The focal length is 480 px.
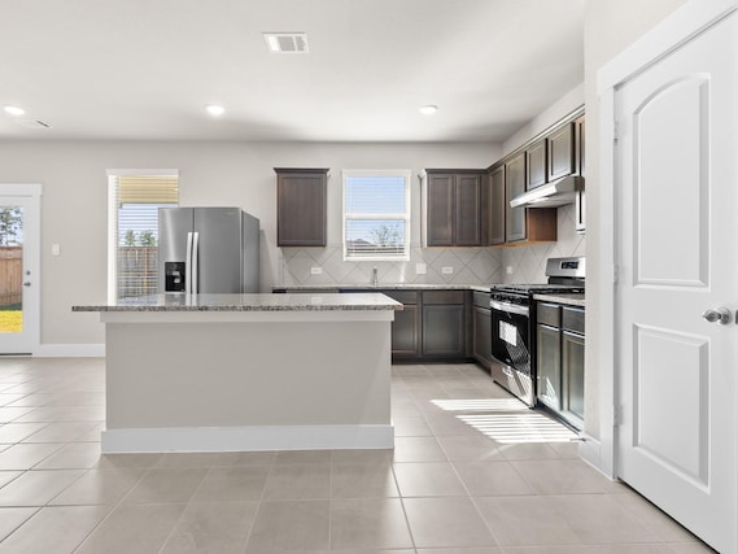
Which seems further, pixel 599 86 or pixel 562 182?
pixel 562 182

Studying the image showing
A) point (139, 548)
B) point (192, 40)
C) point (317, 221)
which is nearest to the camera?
point (139, 548)

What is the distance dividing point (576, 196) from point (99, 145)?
17.5 ft

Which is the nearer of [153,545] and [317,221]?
[153,545]

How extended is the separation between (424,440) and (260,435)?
0.99m

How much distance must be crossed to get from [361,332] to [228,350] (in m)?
0.78

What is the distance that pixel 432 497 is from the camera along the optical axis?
2.19 meters

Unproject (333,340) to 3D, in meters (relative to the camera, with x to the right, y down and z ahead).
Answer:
(-0.21, 0.38, 2.82)

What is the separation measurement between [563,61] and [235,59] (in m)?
2.46

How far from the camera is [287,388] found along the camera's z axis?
2.78 meters

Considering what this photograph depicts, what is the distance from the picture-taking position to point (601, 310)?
8.14ft

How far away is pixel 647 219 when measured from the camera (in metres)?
2.18

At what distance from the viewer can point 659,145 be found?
2093 mm

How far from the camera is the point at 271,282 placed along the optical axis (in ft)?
18.9

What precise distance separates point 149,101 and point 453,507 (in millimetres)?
4209

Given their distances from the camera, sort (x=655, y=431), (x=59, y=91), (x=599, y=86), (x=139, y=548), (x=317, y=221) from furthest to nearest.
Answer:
(x=317, y=221)
(x=59, y=91)
(x=599, y=86)
(x=655, y=431)
(x=139, y=548)

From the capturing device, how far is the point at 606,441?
2432mm

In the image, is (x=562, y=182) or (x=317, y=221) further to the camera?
(x=317, y=221)

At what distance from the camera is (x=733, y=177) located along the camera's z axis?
1.72 metres

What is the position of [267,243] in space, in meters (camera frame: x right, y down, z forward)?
(-1.22, -0.41, 5.74)

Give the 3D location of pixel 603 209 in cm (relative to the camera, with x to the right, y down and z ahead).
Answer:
(118, -34, 244)

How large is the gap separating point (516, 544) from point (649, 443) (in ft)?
2.69

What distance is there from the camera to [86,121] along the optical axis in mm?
4904
